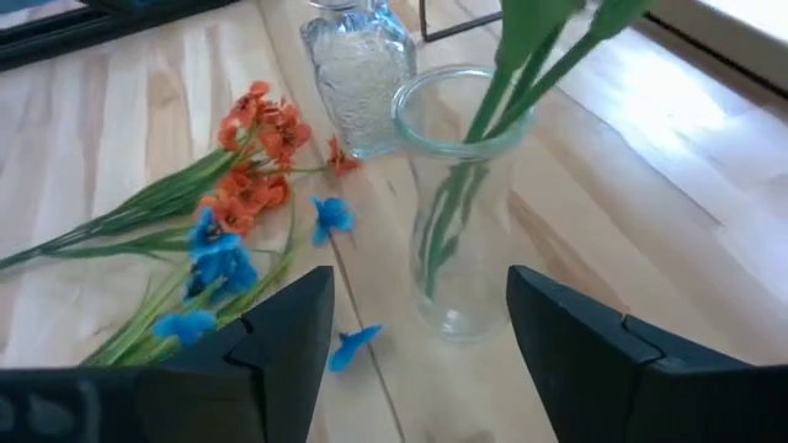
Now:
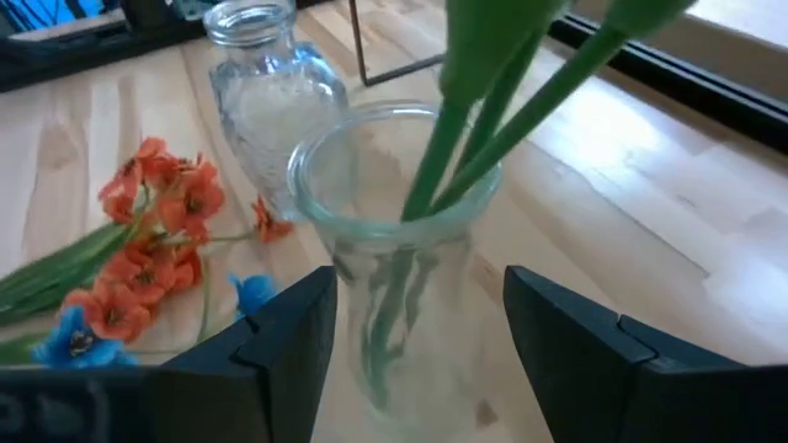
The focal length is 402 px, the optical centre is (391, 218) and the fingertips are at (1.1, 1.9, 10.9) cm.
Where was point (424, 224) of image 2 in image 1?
[480, 146]
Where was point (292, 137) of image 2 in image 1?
[368, 85]
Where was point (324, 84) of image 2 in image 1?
[397, 42]
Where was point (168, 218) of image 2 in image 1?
[270, 146]
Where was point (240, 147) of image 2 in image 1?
[327, 92]
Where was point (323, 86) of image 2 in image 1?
[396, 44]
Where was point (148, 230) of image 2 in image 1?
[248, 158]
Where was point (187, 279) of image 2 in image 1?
[278, 199]
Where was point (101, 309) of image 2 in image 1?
[224, 212]
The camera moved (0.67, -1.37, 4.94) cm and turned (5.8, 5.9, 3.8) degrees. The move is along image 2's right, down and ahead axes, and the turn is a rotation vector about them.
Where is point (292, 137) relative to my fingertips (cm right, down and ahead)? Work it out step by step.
In image 1: (368, 85)
Lens distortion: small
Corrected for the turn = (368, 85) rotated by (-5.8, -5.9, -3.8) degrees = (320, 131)
Disparity in x = 320 - 292 = 28 px
Pixels from centre = 320 - 391 = -71 px
Depth = (focal length * move right - pixels from centre * move ahead) / disparity = (402 * 0.67 - (-71) * 4.94) / 28 = (269.34 - (-350.74)) / 28 = 620.08 / 28 = 22.1 cm
Right of the camera = (x - centre x) * depth / focal length = (292 - 391) * 22.1 / 402 = -5.4 cm
Down from the camera = (y - centre y) * depth / focal length = (137 - 218) * 22.1 / 402 = -4.5 cm
Offset = (right, down, depth) - fingertips = (-5.4, -4.5, 22.1) - (1.1, 1.9, 10.9) = (-6.5, -6.4, 11.2) cm
If I closed now, would that point be between the fingertips? no
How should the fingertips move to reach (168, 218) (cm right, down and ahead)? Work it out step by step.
In image 1: (270, 146)
Lens distortion: small
Corrected for the turn = (270, 146) rotated by (-5.8, -5.9, -3.8) degrees = (222, 195)
Disparity in x = 222 - 168 = 54 px
Pixels from centre = 222 - 391 = -169 px
Depth = (focal length * move right - pixels from centre * move ahead) / disparity = (402 * 0.67 - (-169) * 4.94) / 54 = (269.34 - (-834.86)) / 54 = 1104.2 / 54 = 20.4 cm
Right of the camera = (x - centre x) * depth / focal length = (168 - 391) * 20.4 / 402 = -11.3 cm
Down from the camera = (y - centre y) * depth / focal length = (218 - 218) * 20.4 / 402 = 0.0 cm
Offset = (right, down, depth) - fingertips = (-11.3, 0.0, 20.4) - (1.1, 1.9, 10.9) = (-12.4, -1.9, 9.5) cm
If I closed now, would that point be between the fingertips? no
